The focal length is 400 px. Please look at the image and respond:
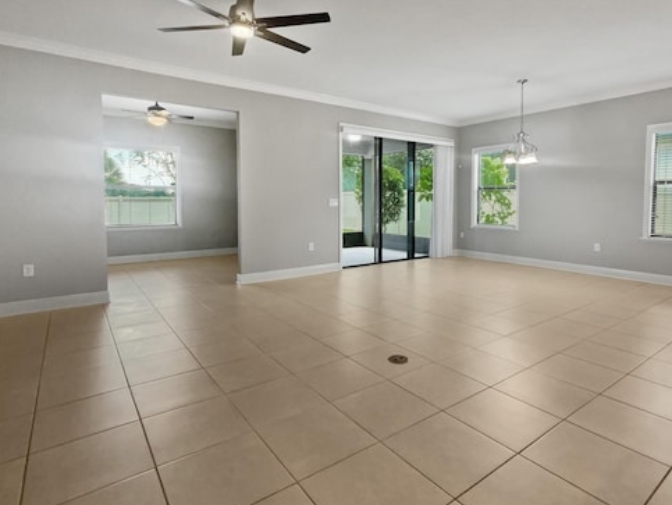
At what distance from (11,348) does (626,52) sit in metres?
6.53

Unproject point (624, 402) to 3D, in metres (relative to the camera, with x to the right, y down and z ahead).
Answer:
(1.69, 0.88, 2.20)

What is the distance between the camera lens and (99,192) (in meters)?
4.76

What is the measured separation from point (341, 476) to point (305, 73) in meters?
4.76

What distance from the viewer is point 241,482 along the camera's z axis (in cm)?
170

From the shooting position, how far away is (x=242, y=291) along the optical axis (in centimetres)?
532

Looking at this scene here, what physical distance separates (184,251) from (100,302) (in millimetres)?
3704

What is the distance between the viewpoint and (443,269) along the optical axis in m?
6.75

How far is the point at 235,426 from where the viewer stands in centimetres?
213

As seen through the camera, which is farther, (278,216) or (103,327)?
(278,216)

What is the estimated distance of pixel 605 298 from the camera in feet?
15.0

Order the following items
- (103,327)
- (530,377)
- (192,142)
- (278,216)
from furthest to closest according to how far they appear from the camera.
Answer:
(192,142), (278,216), (103,327), (530,377)

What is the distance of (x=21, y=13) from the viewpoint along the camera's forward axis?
12.2ft

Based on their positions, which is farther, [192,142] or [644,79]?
[192,142]

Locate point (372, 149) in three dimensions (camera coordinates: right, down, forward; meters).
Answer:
(0.75, -2.07, 8.01)

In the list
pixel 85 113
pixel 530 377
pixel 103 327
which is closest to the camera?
pixel 530 377

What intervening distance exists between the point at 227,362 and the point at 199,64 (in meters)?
3.76

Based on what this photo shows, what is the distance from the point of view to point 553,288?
5160 millimetres

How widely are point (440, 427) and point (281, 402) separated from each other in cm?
92

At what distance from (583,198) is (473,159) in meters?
2.30

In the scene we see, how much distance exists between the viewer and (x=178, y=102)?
204 inches

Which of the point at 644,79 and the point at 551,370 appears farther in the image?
the point at 644,79

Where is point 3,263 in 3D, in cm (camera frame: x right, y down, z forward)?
(-338, 12, 433)
